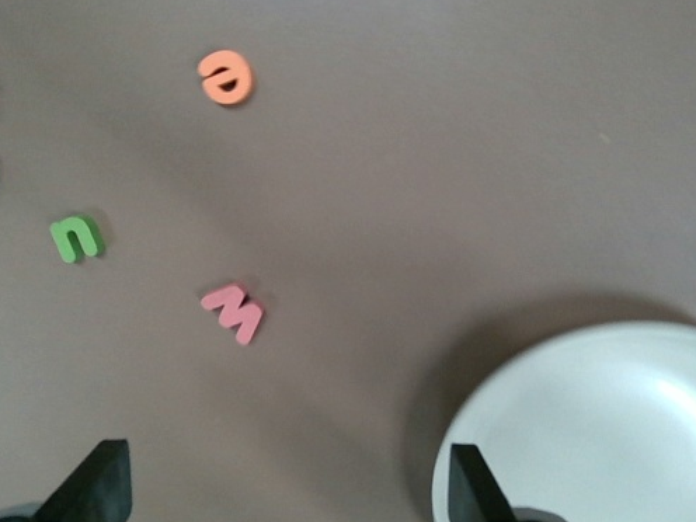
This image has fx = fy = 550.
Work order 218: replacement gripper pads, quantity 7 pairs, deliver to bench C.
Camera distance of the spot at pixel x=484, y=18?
Roughly 0.258 meters

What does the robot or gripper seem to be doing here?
It seems to be picking up or sorting small objects, perhaps to put them in a dish.

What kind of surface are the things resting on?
A plain greyish-brown surface, likely a tabletop

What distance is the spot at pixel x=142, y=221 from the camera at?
Roughly 0.298 meters

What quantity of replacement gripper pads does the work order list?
7 pairs

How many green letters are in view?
Just one

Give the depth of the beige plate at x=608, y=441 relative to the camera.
Roughly 0.305 meters

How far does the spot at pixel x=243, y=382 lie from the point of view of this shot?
Roughly 0.321 meters

